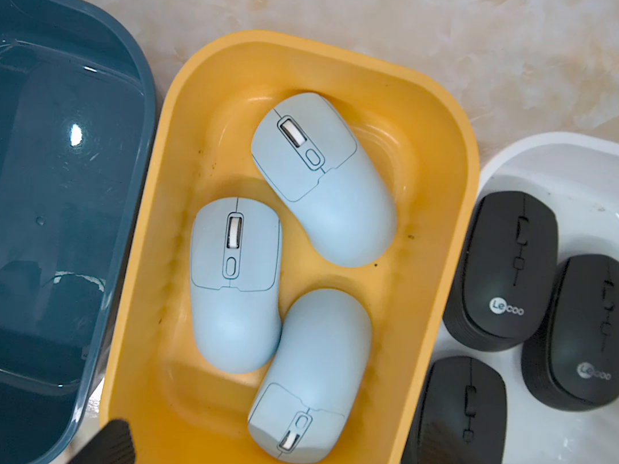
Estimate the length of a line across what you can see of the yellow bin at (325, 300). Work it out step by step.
True size ≈ 16.2 cm
Edge pixels: (132, 247), (436, 331)
Size in pixels = √((436 − 132)² + (331 − 247)²) = 315 px
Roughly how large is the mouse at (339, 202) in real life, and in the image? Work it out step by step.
True size ≈ 10.6 cm
Edge pixels: (275, 106), (377, 257)
Size in pixels = √((377 − 275)² + (257 − 106)²) = 182 px
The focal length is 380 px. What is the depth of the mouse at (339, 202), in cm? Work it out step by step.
Depth = focal length × true size / size in pixels = 380 × 10.6 / 182 = 22.1 cm
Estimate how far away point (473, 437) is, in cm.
24.0
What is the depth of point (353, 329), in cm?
23.8
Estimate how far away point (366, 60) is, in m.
0.188
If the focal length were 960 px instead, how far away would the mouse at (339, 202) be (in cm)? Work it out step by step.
Depth = focal length × true size / size in pixels = 960 × 10.6 / 182 = 55.9 cm
